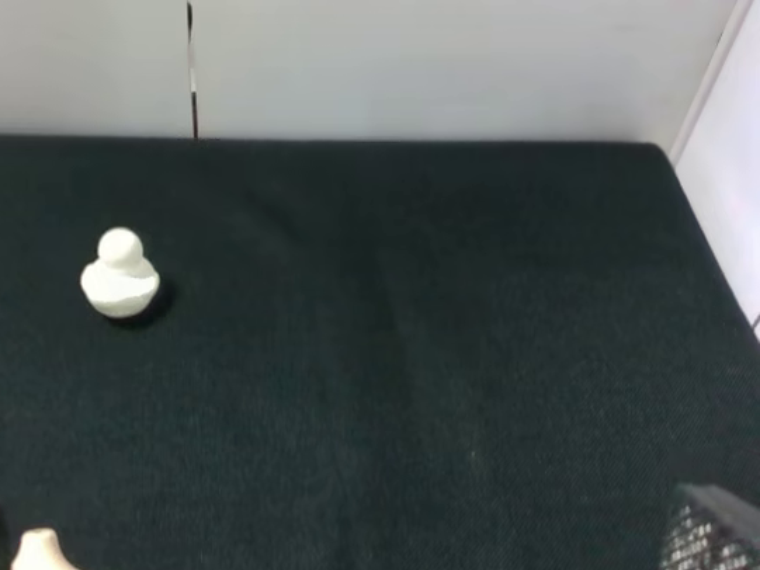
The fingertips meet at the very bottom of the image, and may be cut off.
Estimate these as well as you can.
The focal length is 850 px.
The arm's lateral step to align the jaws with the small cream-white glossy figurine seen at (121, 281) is 11 centimeters left.
